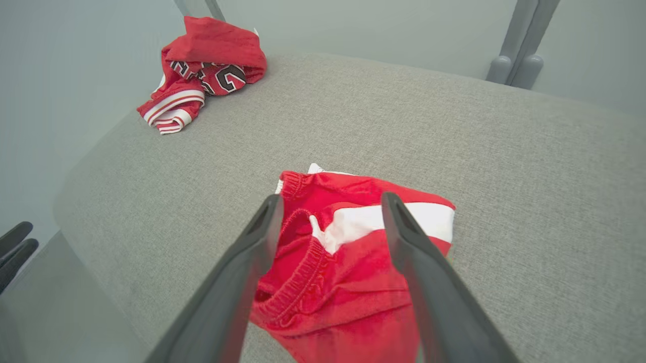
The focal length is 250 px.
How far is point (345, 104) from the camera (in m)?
0.333
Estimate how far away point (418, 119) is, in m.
0.296
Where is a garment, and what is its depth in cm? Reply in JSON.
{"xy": [214, 61], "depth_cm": 35.2}
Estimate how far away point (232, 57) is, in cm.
36.1
